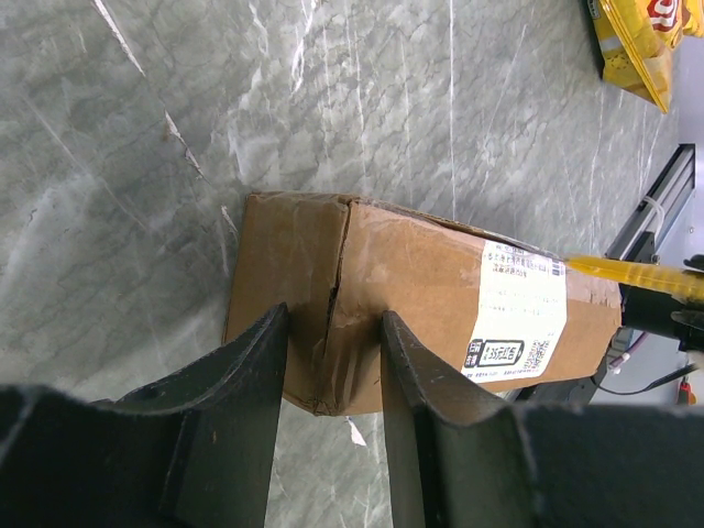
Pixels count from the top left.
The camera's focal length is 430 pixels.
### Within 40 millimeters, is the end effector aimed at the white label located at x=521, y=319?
No.

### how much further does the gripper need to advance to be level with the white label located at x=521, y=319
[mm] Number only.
26

